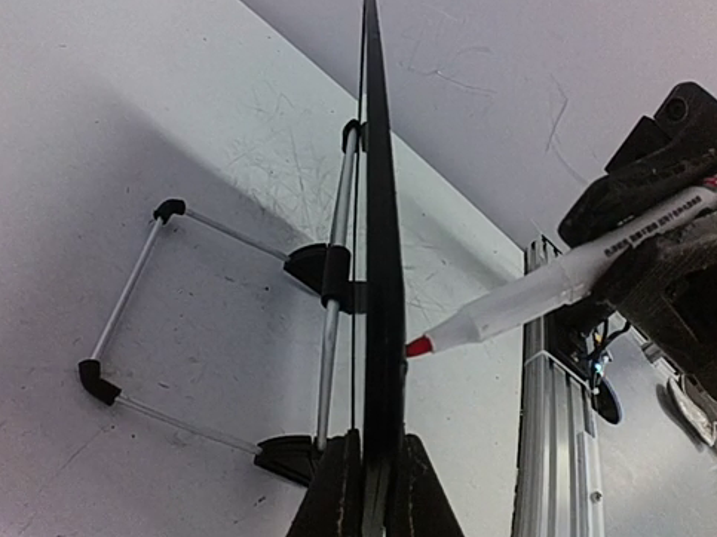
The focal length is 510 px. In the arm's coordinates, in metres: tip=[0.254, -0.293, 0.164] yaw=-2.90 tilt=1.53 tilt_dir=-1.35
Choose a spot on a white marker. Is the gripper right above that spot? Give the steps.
White marker: pixel (548, 287)
Where the gripper would land: below the picture
Offset right in the picture ≈ 0.007 m
Offset up in the picture ≈ 0.015 m
Picture right, in the arm's axes = (cos(yaw), sin(yaw)) = (cos(-2.90), sin(-2.90)) = (-0.971, -0.239)
Picture up, in the arm's axes = (-sin(yaw), cos(yaw)) = (0.239, -0.971)
Move = offset right × picture right + offset up × picture up = 0.007 × (-0.971, -0.239) + 0.015 × (0.239, -0.971) = (-0.003, -0.016) m
Goal = tip + move = (0.254, -0.293) + (-0.003, -0.016) = (0.251, -0.309) m
Distance to move = √((-0.003)² + (-0.016)²) = 0.016 m
Lined up (within 0.02 m)? 0.016 < 0.02, so yes
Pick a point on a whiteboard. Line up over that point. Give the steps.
Whiteboard: pixel (380, 190)
Where the gripper would land: below the picture
Offset right in the picture ≈ -0.027 m
Offset up in the picture ≈ 0.027 m
Picture right, in the arm's axes = (cos(yaw), sin(yaw)) = (cos(-2.90), sin(-2.90)) = (-0.971, -0.239)
Picture up, in the arm's axes = (-sin(yaw), cos(yaw)) = (0.239, -0.971)
Move = offset right × picture right + offset up × picture up = -0.027 × (-0.971, -0.239) + 0.027 × (0.239, -0.971) = (0.033, -0.020) m
Goal = tip + move = (0.254, -0.293) + (0.033, -0.020) = (0.287, -0.313) m
Distance to move = √(0.033² + (-0.020)²) = 0.039 m
Lined up already (within 0.02 m)? 0.039 ≥ 0.02, so no
